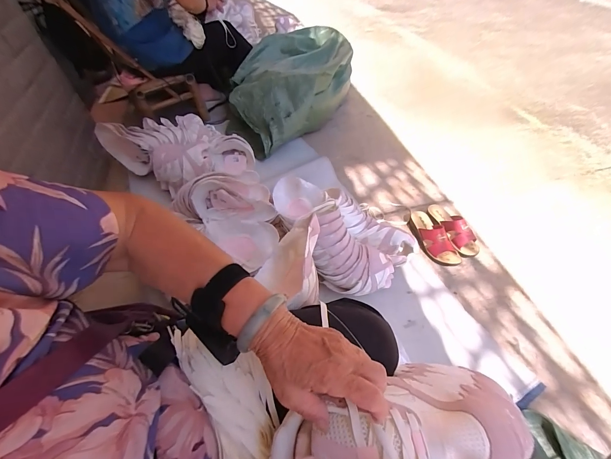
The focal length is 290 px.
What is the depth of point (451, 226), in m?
0.965
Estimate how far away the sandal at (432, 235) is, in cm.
97.7
